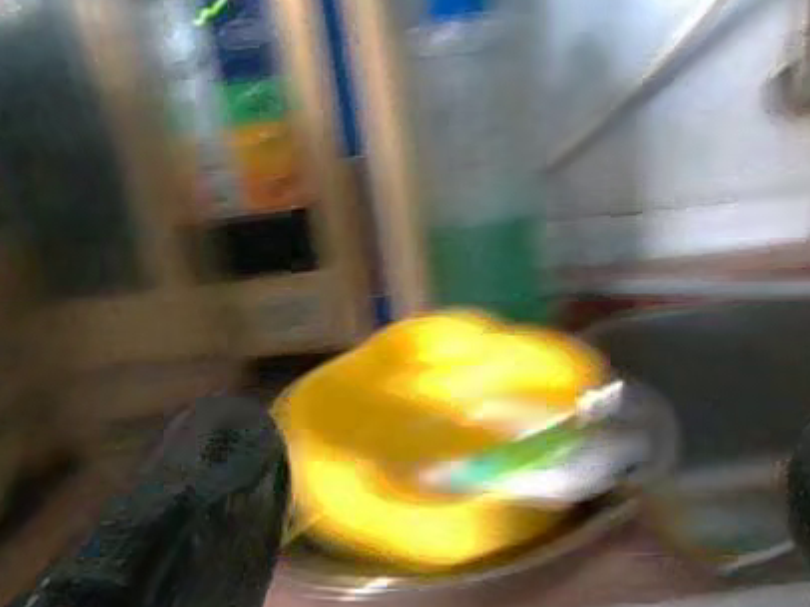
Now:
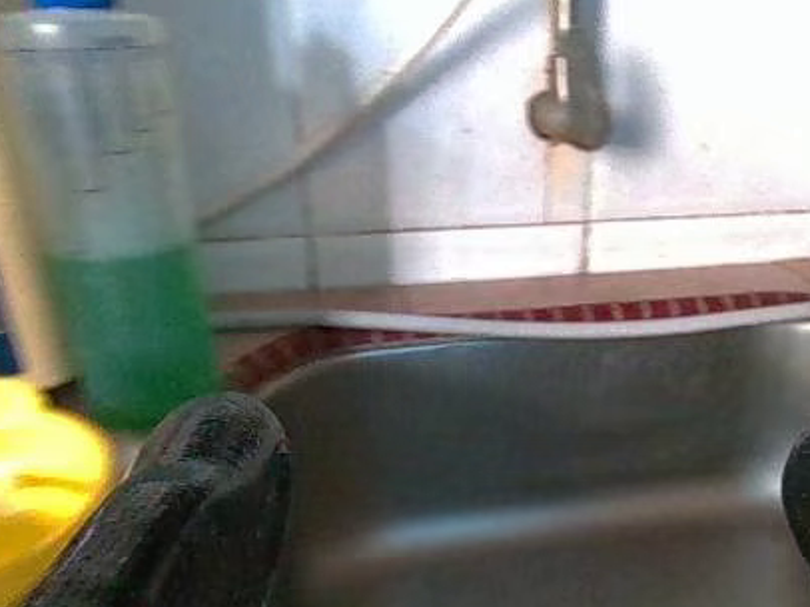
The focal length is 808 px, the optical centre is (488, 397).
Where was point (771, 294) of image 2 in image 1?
out of view
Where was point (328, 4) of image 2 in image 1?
[594, 11]
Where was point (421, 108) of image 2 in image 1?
[671, 96]
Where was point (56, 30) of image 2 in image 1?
[455, 38]
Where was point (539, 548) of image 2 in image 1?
hidden
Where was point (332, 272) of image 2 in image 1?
[592, 248]
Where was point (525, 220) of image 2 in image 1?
[769, 188]
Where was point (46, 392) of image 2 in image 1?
hidden
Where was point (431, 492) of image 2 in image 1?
[696, 442]
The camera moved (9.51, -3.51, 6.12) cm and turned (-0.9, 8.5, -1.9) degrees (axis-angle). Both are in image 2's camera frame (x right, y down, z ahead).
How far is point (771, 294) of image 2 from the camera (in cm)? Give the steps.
In image 1: out of view, so can't triangulate
Depth by eye: about 53.0 cm
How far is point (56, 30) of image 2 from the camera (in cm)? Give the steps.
In image 1: (455, 38)
Lens distortion: small
With the camera's turn undone = (455, 38) rotated by (0.9, -8.5, 1.9) degrees = (345, 14)
Shift in x = 345 - 56 = 289 px
Pixels from centre = 345 - 488 = -143 px
Depth = (focal length * move right - pixels from centre * move ahead) / shift = (808 * 9.51 - (-143) * 6.12) / 289 = (7684.08 - (-875.16)) / 289 = 8559.24 / 289 = 29.6 cm
